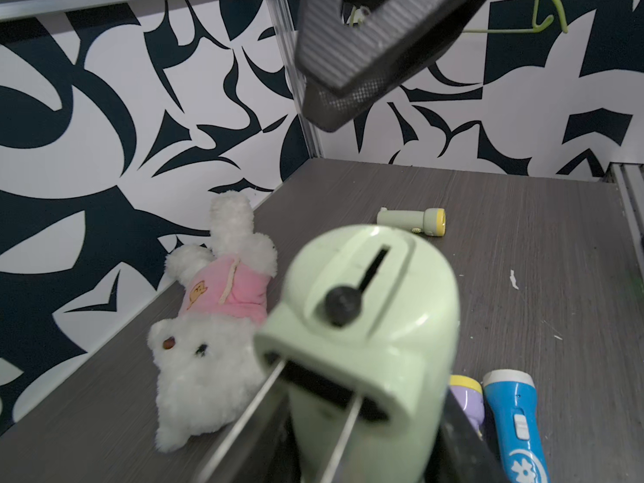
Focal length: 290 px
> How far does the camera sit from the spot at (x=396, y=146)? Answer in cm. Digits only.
77.0
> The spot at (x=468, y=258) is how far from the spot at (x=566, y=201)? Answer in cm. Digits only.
23.7
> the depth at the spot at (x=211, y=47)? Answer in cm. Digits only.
60.3
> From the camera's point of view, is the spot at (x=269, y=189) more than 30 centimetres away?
yes
